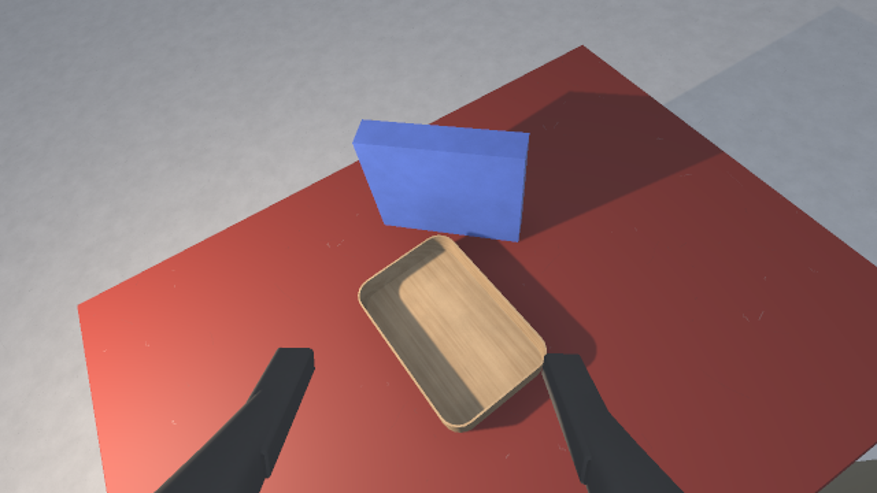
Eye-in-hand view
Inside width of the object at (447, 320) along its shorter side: 12.3 cm
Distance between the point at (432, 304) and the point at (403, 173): 15.3 cm
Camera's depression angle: 59°
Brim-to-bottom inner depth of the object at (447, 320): 3.3 cm
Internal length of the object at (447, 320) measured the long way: 18.5 cm
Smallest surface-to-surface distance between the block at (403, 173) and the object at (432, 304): 2.4 cm
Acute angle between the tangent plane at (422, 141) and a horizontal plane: 1°
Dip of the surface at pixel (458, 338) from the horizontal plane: 0°
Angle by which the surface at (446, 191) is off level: 90°
